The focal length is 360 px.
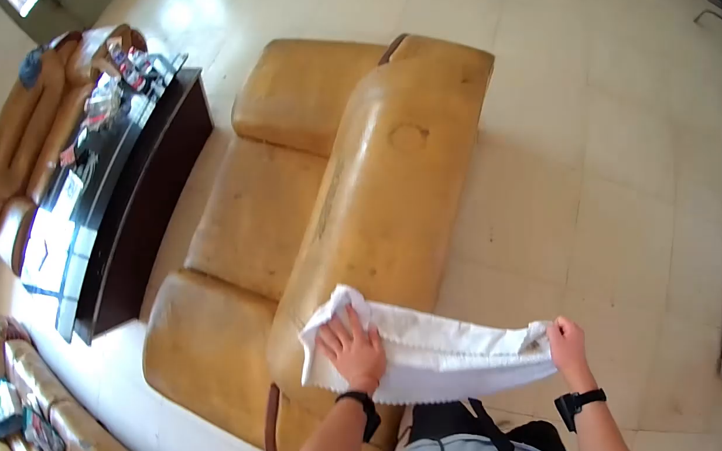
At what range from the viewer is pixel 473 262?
1.574 meters

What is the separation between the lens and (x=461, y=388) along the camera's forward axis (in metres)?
0.644

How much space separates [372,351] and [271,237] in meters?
0.721

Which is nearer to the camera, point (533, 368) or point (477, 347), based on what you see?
point (533, 368)

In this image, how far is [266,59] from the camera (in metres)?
1.374

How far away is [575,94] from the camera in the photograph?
5.576 feet

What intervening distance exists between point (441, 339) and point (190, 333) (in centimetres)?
88.5

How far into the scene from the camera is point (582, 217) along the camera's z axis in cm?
145.7

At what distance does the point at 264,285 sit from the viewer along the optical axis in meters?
1.274

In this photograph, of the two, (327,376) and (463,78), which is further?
(463,78)

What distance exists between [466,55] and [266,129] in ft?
2.612

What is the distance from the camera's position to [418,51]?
1.009 meters

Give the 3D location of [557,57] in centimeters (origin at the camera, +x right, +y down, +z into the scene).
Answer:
(112.7, -103.6, 173.9)

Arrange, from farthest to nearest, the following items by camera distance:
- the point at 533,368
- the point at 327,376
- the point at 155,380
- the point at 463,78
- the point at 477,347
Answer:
the point at 155,380 → the point at 463,78 → the point at 327,376 → the point at 477,347 → the point at 533,368

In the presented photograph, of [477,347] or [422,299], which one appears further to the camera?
[422,299]

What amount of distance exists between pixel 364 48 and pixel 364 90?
478 mm

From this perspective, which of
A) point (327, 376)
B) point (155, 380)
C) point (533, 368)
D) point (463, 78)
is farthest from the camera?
point (155, 380)

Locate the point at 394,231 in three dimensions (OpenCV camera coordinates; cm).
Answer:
(7.1, 1.3, 75.1)

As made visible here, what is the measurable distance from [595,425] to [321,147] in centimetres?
118.7

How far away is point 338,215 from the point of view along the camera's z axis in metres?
0.825

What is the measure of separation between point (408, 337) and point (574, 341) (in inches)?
13.01

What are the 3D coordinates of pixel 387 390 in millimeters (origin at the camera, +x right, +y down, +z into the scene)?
(48, 344, 695)

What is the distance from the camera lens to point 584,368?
1.543 feet
